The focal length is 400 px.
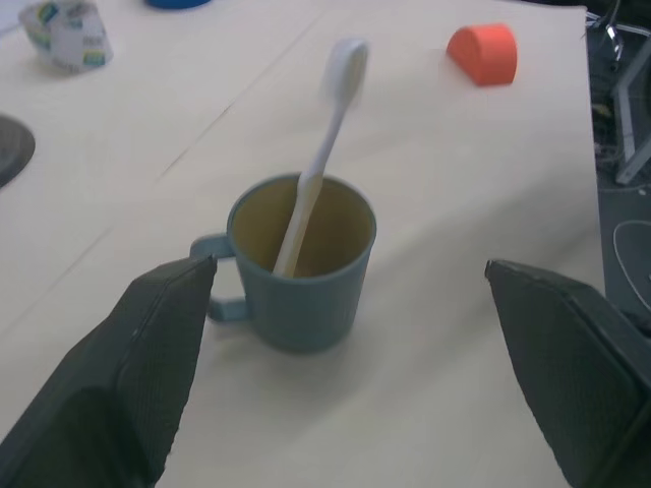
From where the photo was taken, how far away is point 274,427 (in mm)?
238

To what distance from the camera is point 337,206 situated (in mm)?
240

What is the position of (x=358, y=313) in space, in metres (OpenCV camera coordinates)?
(0.024, 0.048, 0.286)

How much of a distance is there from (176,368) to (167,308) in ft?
0.042

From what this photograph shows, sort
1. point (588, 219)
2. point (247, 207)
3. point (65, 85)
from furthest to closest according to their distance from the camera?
point (65, 85), point (588, 219), point (247, 207)

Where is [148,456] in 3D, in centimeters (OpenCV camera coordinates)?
(-2.9, 3.5, 6.5)

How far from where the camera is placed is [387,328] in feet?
0.913

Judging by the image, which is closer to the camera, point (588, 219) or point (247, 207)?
point (247, 207)

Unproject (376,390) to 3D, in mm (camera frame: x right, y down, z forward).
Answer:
(33, 92, 252)

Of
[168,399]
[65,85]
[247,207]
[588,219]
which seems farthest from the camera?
[65,85]

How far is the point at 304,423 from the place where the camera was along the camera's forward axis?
0.788 feet

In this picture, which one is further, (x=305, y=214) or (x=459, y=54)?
(x=459, y=54)

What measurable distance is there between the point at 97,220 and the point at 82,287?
74 mm

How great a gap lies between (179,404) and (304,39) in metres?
0.593

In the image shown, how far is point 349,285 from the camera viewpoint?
0.221 m

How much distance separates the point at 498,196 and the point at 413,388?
0.208m

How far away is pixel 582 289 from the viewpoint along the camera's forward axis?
2.91 inches

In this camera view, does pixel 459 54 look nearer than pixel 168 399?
No

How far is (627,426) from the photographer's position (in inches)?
2.31

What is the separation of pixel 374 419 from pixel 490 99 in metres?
0.398

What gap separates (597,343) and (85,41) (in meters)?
0.582

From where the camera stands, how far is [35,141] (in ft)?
1.353

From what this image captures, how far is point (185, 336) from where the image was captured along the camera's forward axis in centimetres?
8.0
